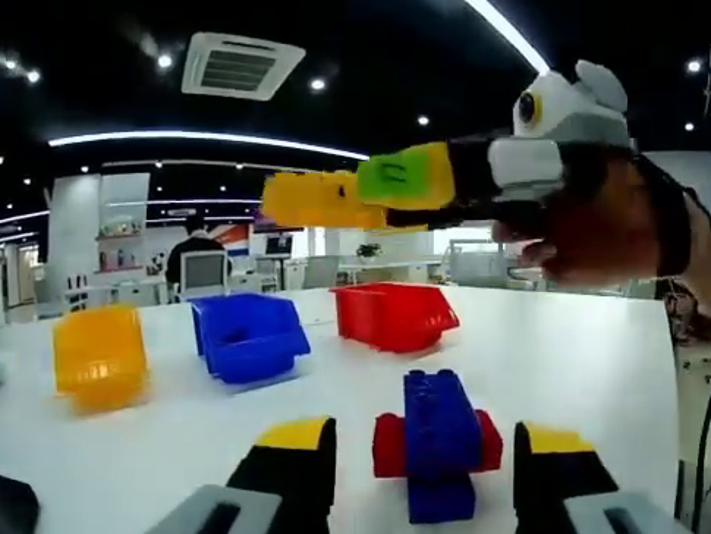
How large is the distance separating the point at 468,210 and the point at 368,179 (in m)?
0.070

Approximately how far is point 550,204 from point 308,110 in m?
3.972

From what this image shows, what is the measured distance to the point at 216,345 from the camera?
0.942 ft

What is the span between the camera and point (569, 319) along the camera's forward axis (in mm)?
487

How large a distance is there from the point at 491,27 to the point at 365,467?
2553mm

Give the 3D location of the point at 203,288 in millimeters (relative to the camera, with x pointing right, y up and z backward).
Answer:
(-1352, -166, -2481)

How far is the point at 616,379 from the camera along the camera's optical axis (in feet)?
0.703

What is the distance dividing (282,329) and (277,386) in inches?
3.69

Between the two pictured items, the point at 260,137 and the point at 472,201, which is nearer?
the point at 472,201

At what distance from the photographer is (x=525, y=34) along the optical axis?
1594mm

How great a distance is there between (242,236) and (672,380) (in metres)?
6.272

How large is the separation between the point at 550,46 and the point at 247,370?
317.0 centimetres

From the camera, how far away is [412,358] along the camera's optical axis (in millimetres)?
369

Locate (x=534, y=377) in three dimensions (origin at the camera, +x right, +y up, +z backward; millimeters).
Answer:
(181, -115, -265)

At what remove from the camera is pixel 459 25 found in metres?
1.912

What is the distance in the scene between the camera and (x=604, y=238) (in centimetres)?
14.1

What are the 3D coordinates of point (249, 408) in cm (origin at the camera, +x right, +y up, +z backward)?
(-10.0, -12.4, -24.8)

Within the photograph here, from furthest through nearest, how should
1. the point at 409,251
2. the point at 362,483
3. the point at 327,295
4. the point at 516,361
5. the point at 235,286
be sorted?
the point at 409,251 > the point at 235,286 > the point at 327,295 > the point at 516,361 > the point at 362,483

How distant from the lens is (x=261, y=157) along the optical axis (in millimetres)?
4870

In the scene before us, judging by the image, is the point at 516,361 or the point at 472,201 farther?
the point at 516,361

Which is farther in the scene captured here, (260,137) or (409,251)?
(409,251)

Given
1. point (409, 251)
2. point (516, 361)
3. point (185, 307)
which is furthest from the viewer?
point (409, 251)

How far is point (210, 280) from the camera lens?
253.2 centimetres
